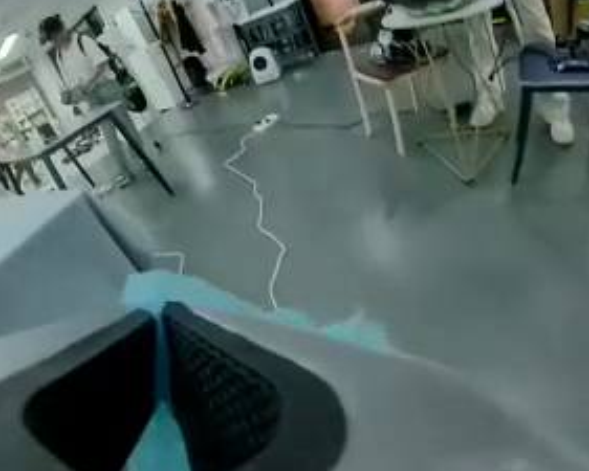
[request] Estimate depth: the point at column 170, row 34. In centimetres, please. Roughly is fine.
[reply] Looks like 355 cm.
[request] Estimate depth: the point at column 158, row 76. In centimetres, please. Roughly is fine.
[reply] Looks like 376 cm.
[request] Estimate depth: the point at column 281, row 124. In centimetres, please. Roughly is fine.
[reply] Looks like 236 cm.
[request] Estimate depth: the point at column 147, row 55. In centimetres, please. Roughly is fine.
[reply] Looks like 354 cm.
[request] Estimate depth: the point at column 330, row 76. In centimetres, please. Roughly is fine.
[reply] Looks like 288 cm.
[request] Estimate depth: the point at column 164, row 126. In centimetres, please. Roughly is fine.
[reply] Looks like 344 cm.
